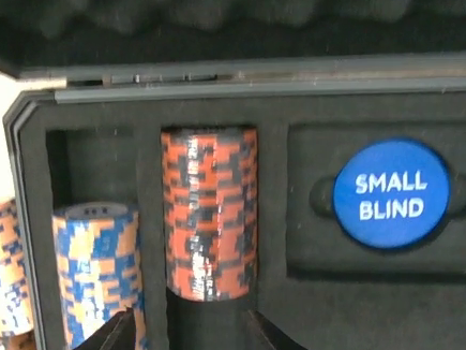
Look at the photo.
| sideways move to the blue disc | 8.8cm to the right. |
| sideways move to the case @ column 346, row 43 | 5.9cm to the right. |
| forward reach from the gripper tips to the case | 8.2cm. |
